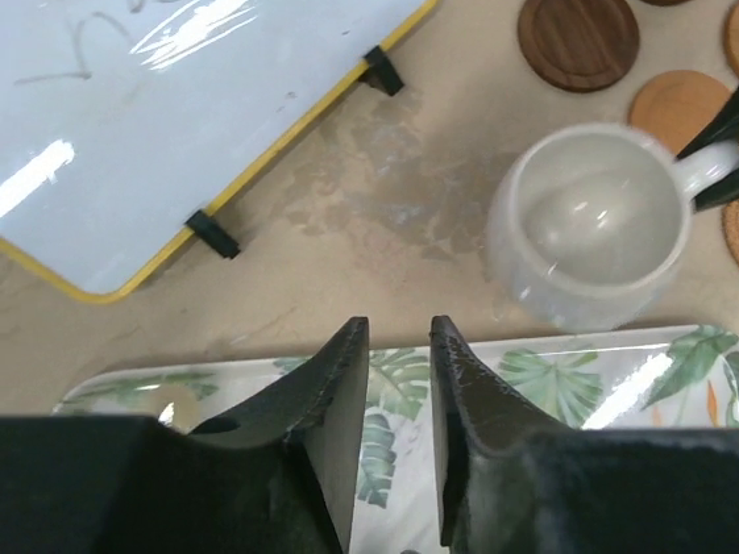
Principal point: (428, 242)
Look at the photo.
(1) How far and in which direction is the off-white cup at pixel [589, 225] from the gripper's fingertips? Give it as x, y, z in cm using camera axes x right, y down, z forward.
Solution: (9.4, -3.4, 12.3)
